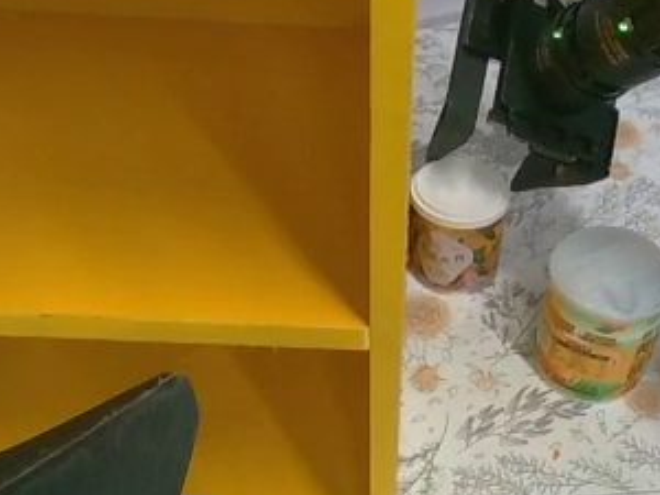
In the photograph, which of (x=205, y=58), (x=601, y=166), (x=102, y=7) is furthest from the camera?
(x=601, y=166)

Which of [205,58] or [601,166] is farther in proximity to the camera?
[601,166]

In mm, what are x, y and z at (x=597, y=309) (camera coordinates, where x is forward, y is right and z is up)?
(469, 151, -35)

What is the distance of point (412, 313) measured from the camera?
22.99 inches

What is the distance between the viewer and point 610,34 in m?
0.42

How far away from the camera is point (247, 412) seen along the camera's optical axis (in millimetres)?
516

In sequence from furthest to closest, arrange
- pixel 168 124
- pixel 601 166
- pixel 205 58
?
pixel 601 166
pixel 205 58
pixel 168 124

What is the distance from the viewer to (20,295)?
0.34 meters

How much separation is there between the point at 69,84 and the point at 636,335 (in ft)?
1.09

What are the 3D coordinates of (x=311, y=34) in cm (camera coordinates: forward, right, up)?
(48.6, -0.9, 11.7)

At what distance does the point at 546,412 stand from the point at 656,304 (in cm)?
10.0

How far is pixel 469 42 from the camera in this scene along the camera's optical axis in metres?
0.52

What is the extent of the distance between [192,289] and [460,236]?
25.9 centimetres

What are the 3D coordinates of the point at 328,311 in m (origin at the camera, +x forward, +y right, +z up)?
(0.327, 0.000, -0.024)

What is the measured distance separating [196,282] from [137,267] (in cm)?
2.5

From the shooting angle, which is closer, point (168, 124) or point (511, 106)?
point (168, 124)

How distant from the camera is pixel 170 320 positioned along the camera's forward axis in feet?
1.07

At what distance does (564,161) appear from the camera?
535 millimetres

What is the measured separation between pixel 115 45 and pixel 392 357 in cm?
24.8

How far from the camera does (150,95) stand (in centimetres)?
44.0

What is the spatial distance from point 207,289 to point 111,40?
7.89 inches

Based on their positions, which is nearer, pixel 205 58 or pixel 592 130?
pixel 205 58

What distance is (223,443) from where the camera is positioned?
19.73 inches
